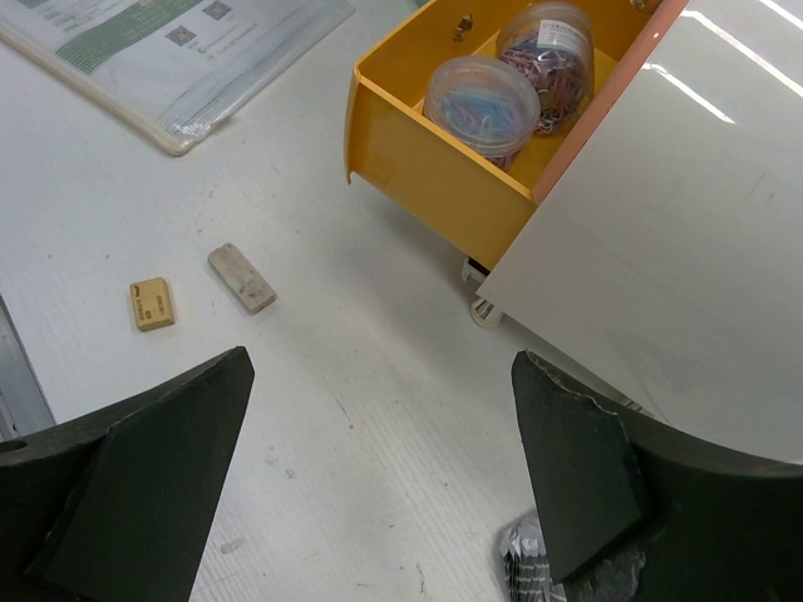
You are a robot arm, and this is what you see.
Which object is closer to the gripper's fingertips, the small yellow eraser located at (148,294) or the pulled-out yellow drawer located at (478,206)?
The pulled-out yellow drawer
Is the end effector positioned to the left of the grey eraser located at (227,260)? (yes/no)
No
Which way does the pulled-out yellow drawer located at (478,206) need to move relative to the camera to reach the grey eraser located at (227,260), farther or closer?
Farther
